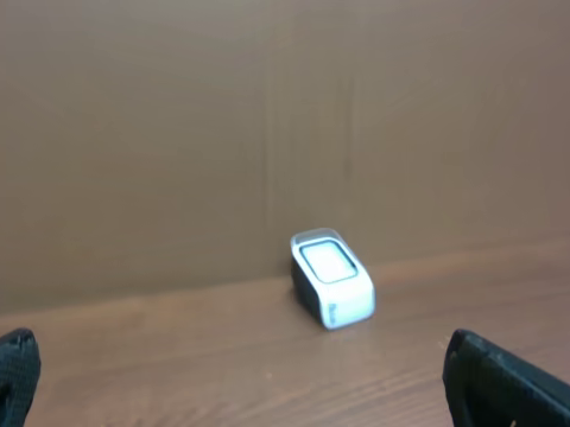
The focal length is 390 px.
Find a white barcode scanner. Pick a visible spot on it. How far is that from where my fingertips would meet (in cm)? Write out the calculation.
Where the fingertips would meet: pixel (231, 351), depth: about 9.5 cm
White barcode scanner: pixel (330, 276), depth: about 57.0 cm
Ahead = object depth - fingertip depth = 57.0 - 9.5 = 47.5 cm
Right of the fingertips: about 14.2 cm
Down from the fingertips: about 5.8 cm
Total distance = sqrt(ahead^2 + right^2 + down^2) = sqrt(47.5^2 + 14.2^2 + 5.8^2) = 49.9 cm
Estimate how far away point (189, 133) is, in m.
0.604
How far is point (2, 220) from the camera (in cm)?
62.1
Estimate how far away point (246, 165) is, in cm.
63.6
